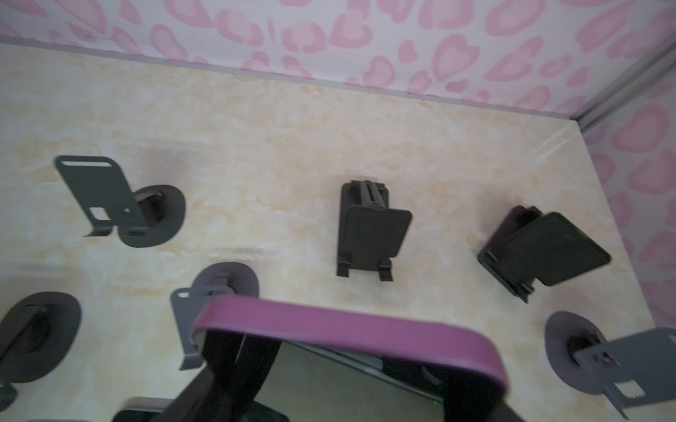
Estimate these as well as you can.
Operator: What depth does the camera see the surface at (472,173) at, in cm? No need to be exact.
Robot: 38cm from the camera.
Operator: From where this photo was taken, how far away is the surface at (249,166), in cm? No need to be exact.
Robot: Estimated at 35cm.
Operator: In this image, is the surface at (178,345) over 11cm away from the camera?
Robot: Yes
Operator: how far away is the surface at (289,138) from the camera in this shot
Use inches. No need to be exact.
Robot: About 15in.
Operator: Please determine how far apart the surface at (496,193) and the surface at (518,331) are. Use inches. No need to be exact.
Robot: Looks like 7in.
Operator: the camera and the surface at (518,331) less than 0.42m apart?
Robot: Yes
